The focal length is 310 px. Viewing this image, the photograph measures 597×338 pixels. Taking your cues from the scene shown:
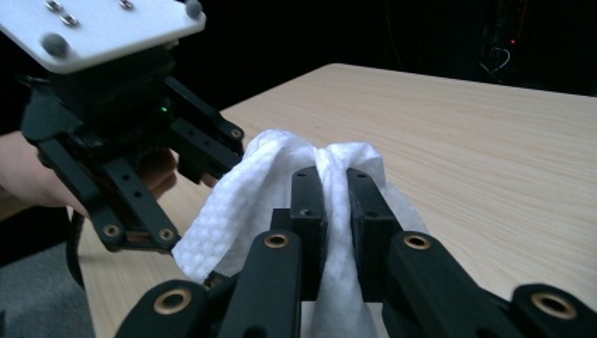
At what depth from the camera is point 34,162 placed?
165 millimetres

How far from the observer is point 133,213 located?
0.14m

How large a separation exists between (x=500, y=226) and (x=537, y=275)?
0.164ft

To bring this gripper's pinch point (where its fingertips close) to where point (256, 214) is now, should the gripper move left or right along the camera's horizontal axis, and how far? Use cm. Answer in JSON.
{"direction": "left", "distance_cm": 2.1}

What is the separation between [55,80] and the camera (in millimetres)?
119

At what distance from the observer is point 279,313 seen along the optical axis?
0.160 ft

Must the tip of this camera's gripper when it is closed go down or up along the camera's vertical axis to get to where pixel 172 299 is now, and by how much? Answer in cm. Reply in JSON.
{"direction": "down", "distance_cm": 1.7}

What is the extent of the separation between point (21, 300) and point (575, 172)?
1.66 m

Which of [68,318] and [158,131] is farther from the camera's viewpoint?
[68,318]

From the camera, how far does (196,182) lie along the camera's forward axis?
0.639ft

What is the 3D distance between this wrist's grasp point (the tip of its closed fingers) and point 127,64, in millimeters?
94

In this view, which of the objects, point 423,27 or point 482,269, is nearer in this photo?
point 482,269

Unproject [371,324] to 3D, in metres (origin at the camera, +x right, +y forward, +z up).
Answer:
(0.018, 0.077, -0.040)

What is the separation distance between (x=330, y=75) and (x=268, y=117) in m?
0.22

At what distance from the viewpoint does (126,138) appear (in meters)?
0.15

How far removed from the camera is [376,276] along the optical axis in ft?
0.25

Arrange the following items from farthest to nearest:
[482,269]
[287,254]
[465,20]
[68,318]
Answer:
[465,20] > [68,318] > [482,269] > [287,254]

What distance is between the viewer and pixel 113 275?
11.48 inches

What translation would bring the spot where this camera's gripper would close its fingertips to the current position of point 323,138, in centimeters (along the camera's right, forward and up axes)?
(2.7, 32.8, 5.0)

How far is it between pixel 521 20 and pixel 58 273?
2365 mm

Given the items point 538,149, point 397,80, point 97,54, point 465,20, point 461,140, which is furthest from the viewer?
point 465,20

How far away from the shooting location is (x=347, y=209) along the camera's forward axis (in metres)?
0.09

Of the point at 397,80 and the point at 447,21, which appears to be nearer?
the point at 397,80

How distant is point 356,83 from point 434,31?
1210 millimetres

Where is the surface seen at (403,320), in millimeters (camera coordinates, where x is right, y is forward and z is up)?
(22, 63, -31)

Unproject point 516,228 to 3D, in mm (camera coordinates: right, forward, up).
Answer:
(182, 254, -50)
